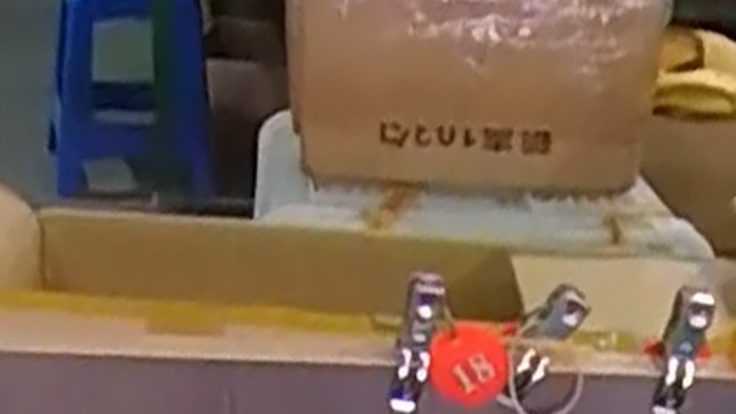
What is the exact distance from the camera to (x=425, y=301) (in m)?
0.54

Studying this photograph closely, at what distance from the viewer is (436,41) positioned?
3.694 feet

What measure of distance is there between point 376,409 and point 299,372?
1.53 inches

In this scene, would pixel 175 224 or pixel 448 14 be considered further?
pixel 448 14

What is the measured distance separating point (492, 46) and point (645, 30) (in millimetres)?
151

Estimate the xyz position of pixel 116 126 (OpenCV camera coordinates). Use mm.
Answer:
(-521, -166, 2775)

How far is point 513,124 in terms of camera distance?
117.3 cm

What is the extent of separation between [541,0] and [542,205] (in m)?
0.21

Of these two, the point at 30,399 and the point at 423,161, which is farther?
the point at 423,161

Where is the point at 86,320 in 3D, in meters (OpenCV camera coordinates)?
(-0.157, 0.064, 0.742)

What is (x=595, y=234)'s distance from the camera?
1112mm

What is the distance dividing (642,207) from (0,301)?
68.7cm

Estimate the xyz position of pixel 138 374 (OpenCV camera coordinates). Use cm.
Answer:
(-9.4, 6.9, 54.4)

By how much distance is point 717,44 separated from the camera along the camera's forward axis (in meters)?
2.19

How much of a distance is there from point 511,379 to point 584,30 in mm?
661

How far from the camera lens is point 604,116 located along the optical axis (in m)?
1.19

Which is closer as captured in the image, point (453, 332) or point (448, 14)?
point (453, 332)

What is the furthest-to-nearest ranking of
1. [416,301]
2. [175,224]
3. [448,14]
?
[448,14], [175,224], [416,301]

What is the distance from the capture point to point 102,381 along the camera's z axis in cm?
54.3

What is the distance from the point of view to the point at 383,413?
0.56m

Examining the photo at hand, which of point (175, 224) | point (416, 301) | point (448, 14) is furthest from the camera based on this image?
point (448, 14)

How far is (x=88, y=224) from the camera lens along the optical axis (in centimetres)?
93.1

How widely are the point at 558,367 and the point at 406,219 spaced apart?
2.062 feet
